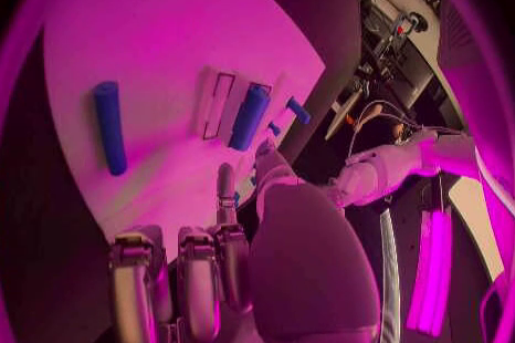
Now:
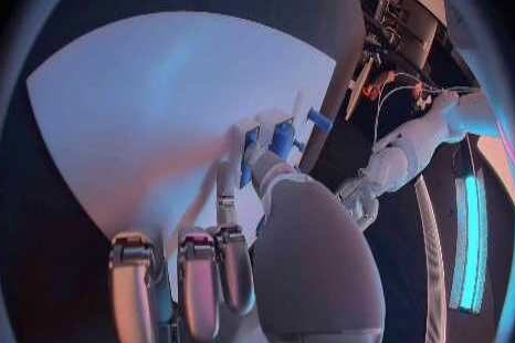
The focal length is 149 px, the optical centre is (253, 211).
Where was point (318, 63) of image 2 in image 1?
[308, 57]
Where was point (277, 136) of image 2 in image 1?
[252, 96]
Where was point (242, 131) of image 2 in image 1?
[218, 72]
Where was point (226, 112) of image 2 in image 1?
[206, 47]
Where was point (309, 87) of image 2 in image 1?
[295, 75]
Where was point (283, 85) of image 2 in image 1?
[268, 55]
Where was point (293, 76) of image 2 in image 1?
[280, 52]
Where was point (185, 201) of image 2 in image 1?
[143, 125]
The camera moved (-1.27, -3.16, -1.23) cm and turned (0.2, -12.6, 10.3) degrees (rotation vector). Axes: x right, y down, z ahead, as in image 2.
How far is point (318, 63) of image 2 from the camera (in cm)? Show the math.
In image 1: (308, 57)
Lens distortion: too large to triangulate
Depth ≈ 17.0 cm
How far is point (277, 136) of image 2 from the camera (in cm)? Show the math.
In image 1: (252, 96)
Lens distortion: too large to triangulate
Depth ≈ 13.8 cm
